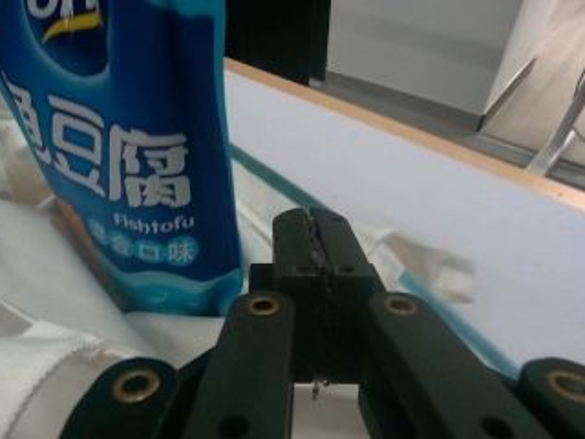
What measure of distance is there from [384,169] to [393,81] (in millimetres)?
1525

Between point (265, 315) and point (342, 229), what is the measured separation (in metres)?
0.042

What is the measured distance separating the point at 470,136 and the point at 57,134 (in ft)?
5.722

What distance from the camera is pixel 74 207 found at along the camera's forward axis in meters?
0.191

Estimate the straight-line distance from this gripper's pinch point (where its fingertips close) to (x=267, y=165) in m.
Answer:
0.297

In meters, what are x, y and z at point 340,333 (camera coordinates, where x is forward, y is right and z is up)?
(0.082, 0.010, -0.023)

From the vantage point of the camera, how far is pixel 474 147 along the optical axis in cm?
161.1

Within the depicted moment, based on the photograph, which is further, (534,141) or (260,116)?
(534,141)

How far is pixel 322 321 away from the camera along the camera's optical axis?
83 millimetres

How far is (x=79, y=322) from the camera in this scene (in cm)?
20.4

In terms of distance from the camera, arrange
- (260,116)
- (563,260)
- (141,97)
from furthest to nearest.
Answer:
(260,116), (563,260), (141,97)

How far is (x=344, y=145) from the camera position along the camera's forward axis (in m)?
0.432

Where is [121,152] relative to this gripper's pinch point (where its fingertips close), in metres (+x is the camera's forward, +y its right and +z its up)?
(0.040, -0.071, 0.033)

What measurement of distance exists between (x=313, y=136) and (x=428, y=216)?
161 mm

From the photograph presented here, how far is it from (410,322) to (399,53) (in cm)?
183.3

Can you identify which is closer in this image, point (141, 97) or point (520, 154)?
point (141, 97)

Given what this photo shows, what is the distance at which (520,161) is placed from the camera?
155.3 cm

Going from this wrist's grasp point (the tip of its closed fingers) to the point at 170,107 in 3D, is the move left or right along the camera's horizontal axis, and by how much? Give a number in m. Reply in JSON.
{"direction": "left", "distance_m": 0.046}

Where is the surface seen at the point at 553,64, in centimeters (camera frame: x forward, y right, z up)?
(220.2, 140.6, 83.6)

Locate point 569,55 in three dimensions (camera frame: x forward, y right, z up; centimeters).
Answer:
(230.0, 155.8, 92.3)

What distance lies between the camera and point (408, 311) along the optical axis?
72 mm

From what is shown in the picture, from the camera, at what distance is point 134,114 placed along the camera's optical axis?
0.141 m

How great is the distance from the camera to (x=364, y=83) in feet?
6.044

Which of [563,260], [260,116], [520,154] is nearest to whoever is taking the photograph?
[563,260]

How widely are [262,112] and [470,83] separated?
142.1 cm

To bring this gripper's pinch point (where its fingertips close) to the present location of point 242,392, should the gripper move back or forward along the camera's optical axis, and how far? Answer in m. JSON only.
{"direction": "back", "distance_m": 0.060}

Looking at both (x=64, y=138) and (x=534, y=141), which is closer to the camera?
(x=64, y=138)
